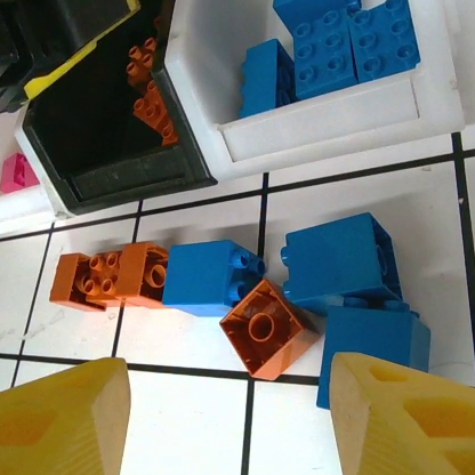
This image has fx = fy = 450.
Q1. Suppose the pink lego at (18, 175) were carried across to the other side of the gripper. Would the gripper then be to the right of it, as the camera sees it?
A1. No.

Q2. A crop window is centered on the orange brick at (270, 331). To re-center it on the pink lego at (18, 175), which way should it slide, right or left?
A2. Left.

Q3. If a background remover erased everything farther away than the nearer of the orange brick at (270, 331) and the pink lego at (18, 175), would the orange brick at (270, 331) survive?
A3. Yes.

